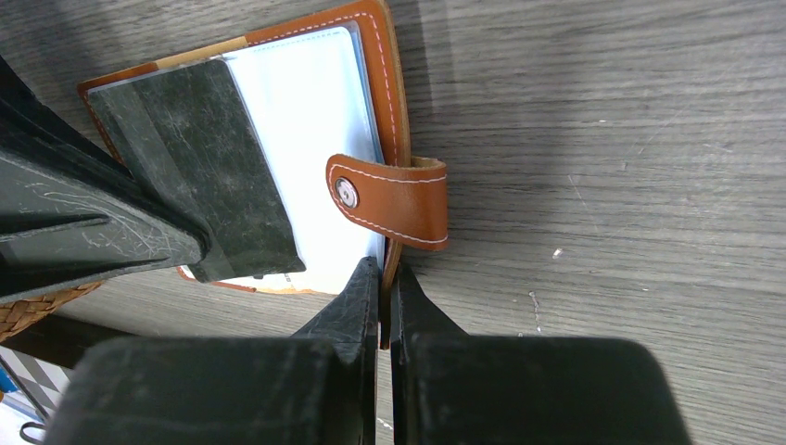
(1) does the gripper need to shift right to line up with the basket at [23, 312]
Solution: No.
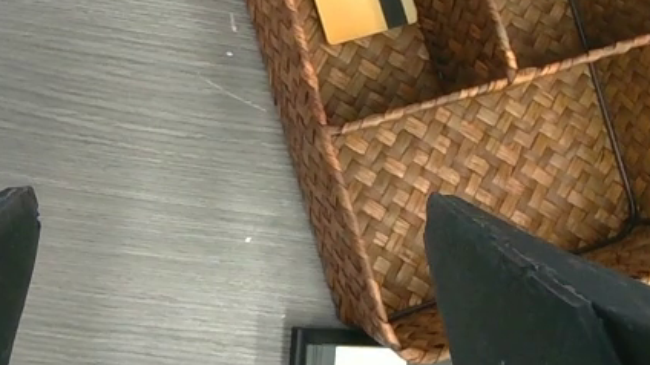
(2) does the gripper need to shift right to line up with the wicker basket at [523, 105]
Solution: Yes.
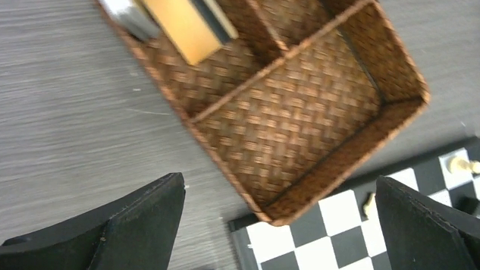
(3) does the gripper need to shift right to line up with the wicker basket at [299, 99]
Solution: Yes.
